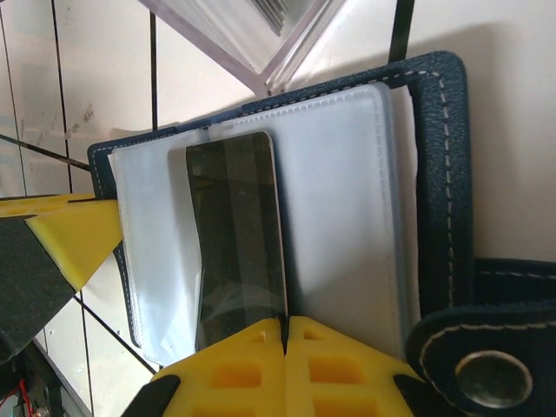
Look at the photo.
Input: Q: in the gripper frame, how should the end effector translate to align with the dark credit card @ 234,234? Roughly is fine. Answer in a sentence.
Output: Move 1 centimeter to the left and 2 centimeters up.
Input: How far to go forward till I'm level with the dark credit card @ 234,234? Roughly is fine. Tell me briefly.
Output: Around 2 centimeters to go.
